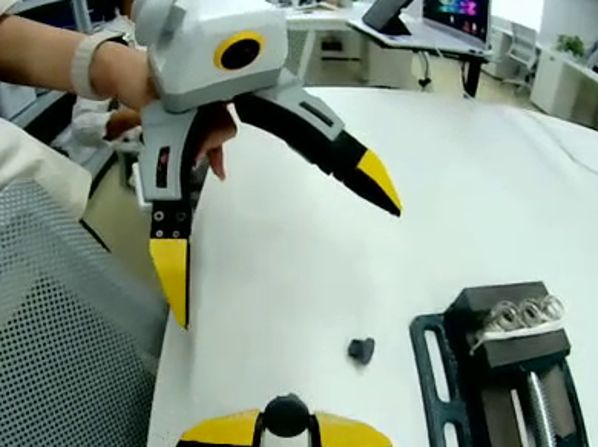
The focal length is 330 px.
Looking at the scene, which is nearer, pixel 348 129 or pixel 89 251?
pixel 89 251

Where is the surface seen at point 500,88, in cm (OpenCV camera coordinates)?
(248.8, -173.8, 321.5)

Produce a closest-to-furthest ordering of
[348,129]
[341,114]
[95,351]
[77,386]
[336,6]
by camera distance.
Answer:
[77,386] < [95,351] < [348,129] < [341,114] < [336,6]

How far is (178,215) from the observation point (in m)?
0.17

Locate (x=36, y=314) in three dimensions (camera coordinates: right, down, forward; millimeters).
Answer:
(-168, 54, 151)

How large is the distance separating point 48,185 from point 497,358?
0.31 meters

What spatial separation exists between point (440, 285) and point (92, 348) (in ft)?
0.90

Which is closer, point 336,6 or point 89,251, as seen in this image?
point 89,251

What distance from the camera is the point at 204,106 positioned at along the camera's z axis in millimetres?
186

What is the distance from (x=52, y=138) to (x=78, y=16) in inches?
31.21

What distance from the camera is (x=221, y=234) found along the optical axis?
0.973 ft

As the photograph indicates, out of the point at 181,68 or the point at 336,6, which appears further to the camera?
the point at 336,6

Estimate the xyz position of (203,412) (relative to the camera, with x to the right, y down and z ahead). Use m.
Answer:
(-0.061, 0.121, 0.177)

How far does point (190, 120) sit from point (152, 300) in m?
0.14

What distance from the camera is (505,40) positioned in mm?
3083

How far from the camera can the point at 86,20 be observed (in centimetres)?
133.6

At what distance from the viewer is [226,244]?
0.947 feet

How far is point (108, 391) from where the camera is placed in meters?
0.18

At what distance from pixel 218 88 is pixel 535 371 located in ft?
0.86

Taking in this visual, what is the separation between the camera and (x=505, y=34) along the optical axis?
9.943 feet

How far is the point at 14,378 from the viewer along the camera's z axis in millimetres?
121

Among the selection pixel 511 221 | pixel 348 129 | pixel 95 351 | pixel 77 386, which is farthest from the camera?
pixel 348 129

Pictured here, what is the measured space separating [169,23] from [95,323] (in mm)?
199
